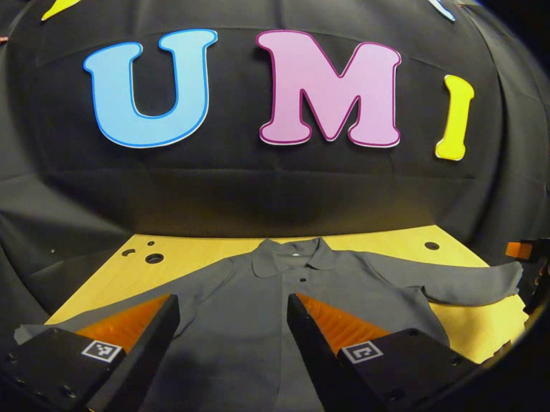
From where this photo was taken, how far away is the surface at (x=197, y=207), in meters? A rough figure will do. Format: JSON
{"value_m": 0.58}

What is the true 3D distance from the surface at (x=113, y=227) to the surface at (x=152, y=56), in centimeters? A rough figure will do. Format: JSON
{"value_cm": 58}

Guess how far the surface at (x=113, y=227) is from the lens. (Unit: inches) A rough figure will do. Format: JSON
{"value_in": 23}

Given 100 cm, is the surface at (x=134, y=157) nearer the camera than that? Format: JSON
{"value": true}

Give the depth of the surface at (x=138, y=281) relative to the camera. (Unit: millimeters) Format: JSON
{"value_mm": 424}

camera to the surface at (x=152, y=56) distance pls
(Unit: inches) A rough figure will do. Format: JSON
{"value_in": 14}

